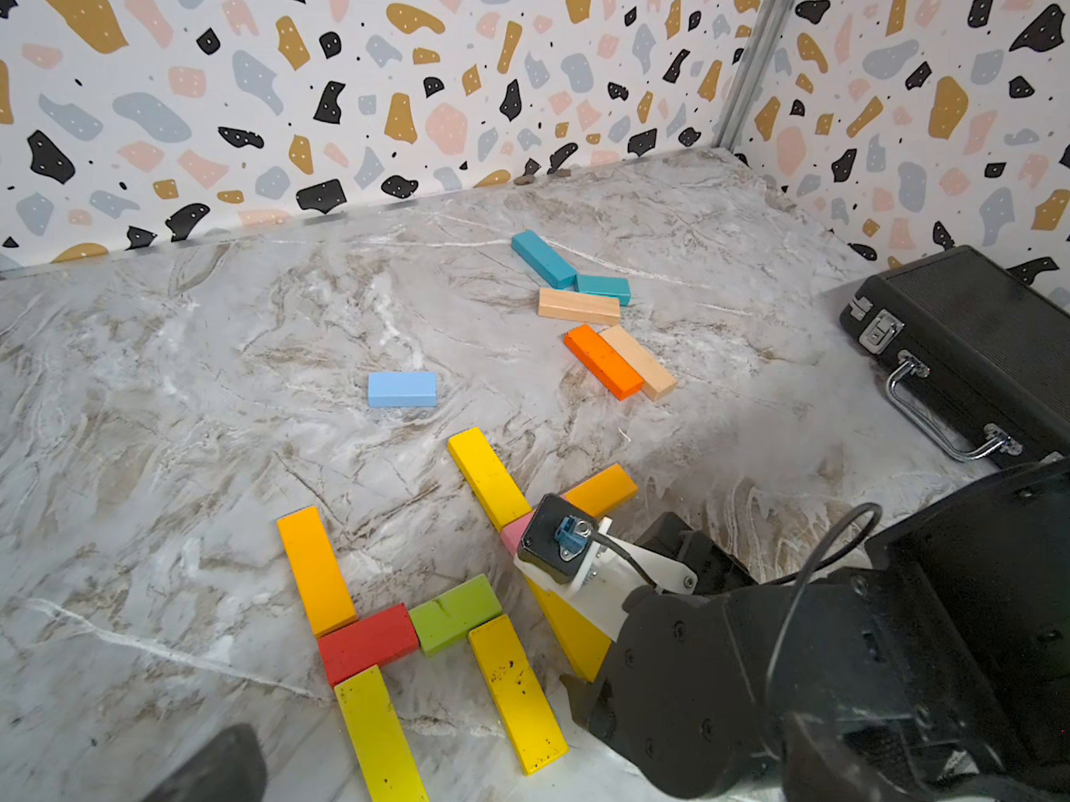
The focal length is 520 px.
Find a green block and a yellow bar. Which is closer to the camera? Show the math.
Green block: pixel (463, 608), depth: about 36.4 cm
Yellow bar: pixel (391, 773), depth: about 30.7 cm
Depths: 30.7 < 36.4
Answer: yellow bar
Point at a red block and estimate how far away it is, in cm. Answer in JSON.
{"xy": [375, 640], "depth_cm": 34.6}
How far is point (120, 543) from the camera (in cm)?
37.6
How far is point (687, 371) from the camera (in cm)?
54.4
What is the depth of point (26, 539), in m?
0.370
